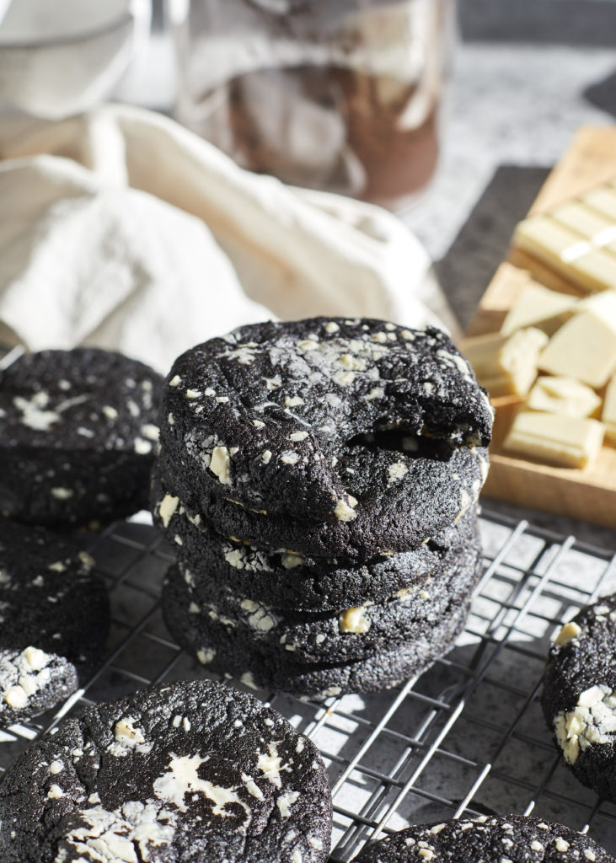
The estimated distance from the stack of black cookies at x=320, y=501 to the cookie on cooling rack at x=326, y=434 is 2 centimetres.
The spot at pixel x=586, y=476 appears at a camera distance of 49 centimetres.
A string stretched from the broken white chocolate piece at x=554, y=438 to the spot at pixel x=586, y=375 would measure 3 centimetres.
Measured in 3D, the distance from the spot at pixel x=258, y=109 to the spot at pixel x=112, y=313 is 11 centimetres.
